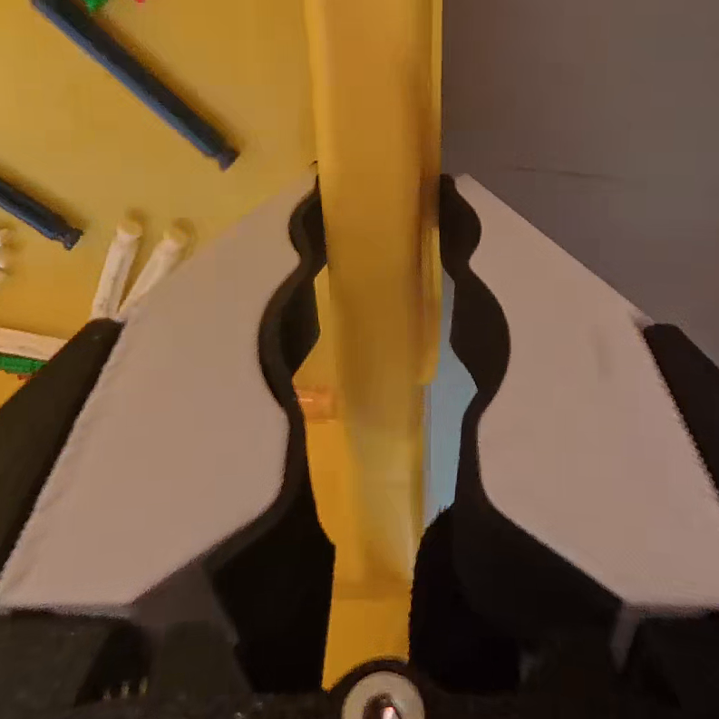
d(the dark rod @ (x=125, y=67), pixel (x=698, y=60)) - 0.14 meters
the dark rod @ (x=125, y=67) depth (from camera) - 0.16 meters
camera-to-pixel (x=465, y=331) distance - 0.11 meters
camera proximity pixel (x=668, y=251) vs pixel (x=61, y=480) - pixel (x=61, y=480)
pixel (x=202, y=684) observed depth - 0.06 meters
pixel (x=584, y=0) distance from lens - 0.16 meters
